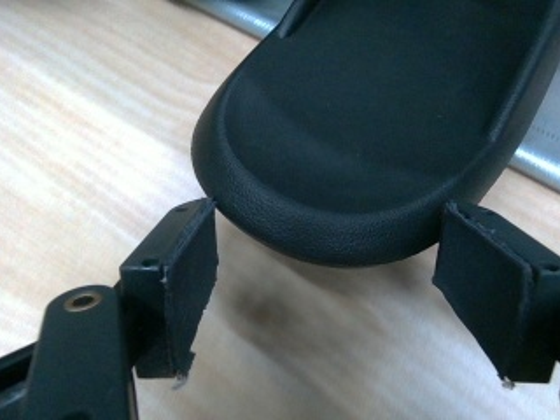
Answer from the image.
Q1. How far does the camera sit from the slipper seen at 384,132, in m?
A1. ~0.121 m.

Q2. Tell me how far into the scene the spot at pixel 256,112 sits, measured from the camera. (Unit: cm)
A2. ~12.6 cm.

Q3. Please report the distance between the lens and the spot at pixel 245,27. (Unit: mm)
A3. ~191 mm.

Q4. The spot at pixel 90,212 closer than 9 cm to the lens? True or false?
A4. False.

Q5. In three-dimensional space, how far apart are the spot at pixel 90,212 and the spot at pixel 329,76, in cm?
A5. ~10.0 cm.

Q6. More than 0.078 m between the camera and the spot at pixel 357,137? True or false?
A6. True.

